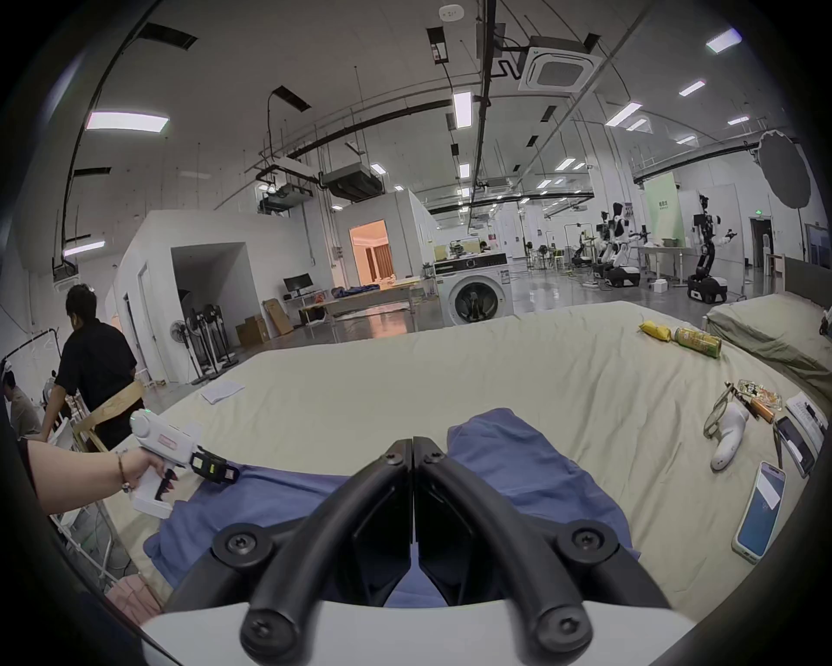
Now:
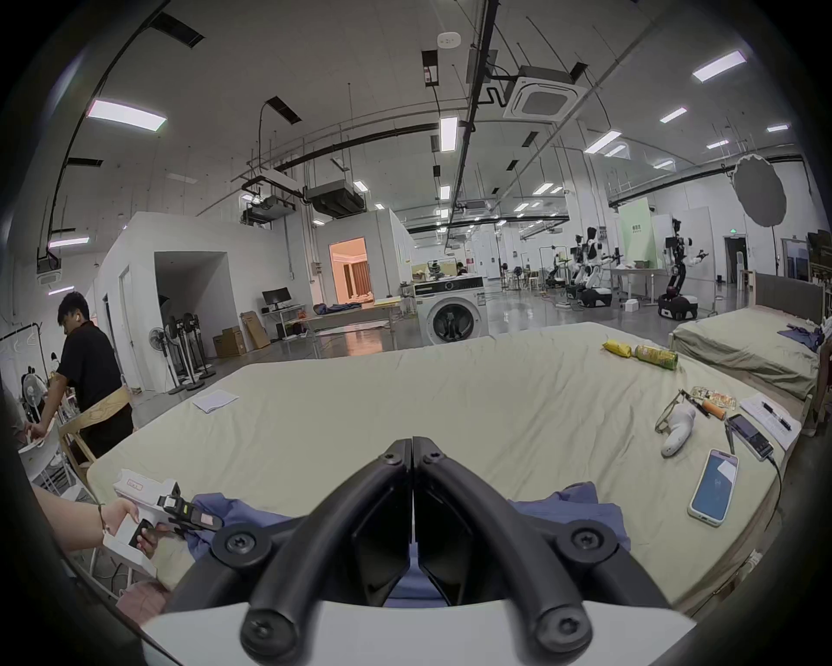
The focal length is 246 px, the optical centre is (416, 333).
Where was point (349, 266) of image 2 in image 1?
[370, 249]
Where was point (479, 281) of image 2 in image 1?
[502, 258]
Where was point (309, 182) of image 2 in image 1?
[324, 167]
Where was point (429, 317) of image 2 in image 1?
[451, 296]
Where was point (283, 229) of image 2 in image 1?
[301, 216]
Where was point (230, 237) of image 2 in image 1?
[248, 228]
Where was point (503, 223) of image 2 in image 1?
[526, 200]
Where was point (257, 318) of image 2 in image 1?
[279, 305]
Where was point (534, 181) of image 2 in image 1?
[555, 157]
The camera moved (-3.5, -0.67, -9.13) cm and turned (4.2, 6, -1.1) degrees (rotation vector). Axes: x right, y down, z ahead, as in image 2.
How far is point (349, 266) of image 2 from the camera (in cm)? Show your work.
Same point in image 1: (370, 249)
Lens distortion: small
Corrected for the turn = (370, 249) rotated by (-4.2, -6, 1.1) degrees = (346, 266)
Disparity in x = 346 - 349 = -3 px, too small to triangulate
Estimated depth ≈ 711.0 cm
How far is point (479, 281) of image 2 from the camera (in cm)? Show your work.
Same point in image 1: (502, 258)
Lens distortion: small
Corrected for the turn = (502, 258) rotated by (-4.2, -6, 1.1) degrees = (474, 281)
Disparity in x = 474 - 479 = -5 px, too small to triangulate
Estimated depth ≈ 199.1 cm
